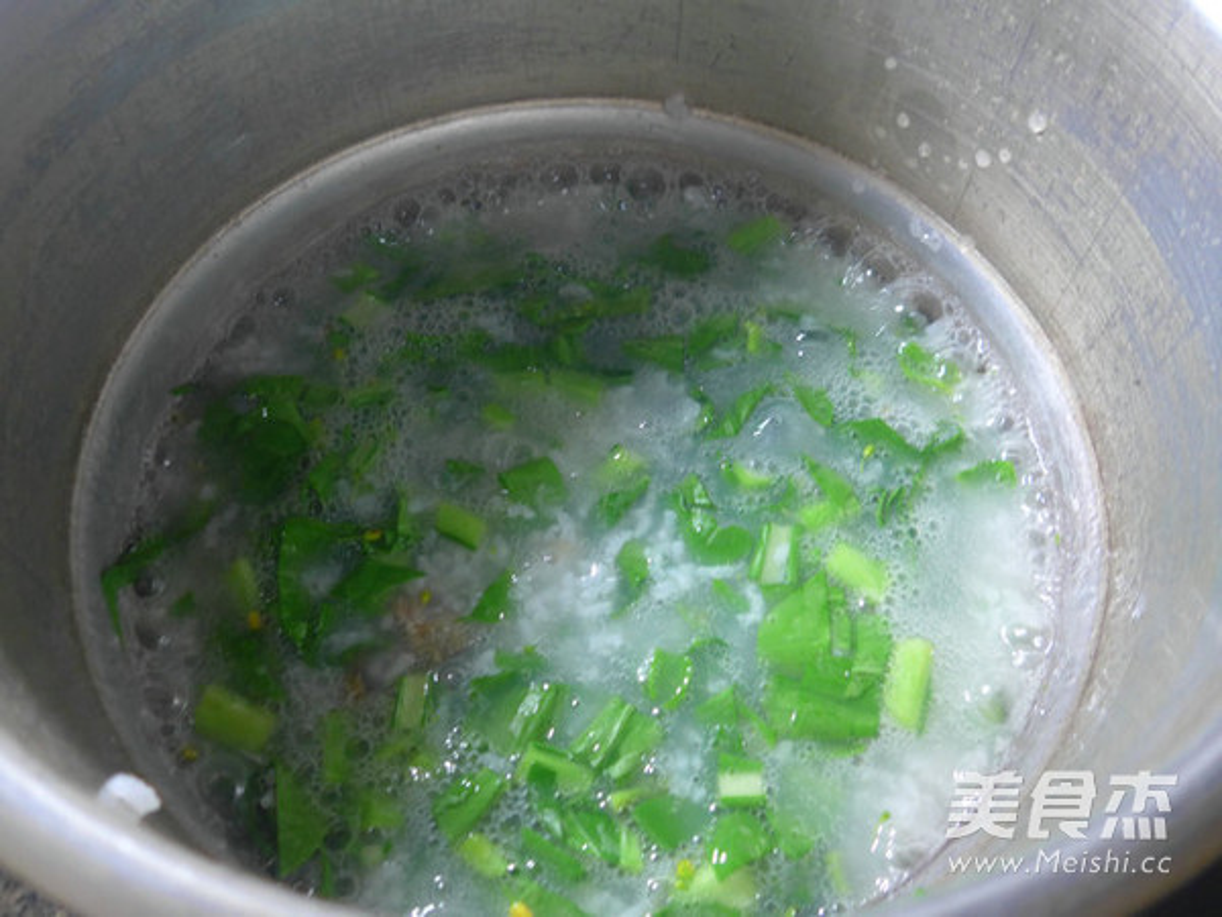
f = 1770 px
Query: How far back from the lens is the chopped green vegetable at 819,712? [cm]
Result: 32.4 centimetres
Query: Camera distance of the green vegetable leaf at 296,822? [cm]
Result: 31.6 centimetres
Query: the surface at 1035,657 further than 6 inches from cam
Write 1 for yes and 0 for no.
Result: 1
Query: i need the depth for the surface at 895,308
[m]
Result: 0.376 metres
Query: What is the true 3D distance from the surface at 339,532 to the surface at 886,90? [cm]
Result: 14.3 centimetres
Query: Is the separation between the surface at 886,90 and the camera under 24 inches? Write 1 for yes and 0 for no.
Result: 1
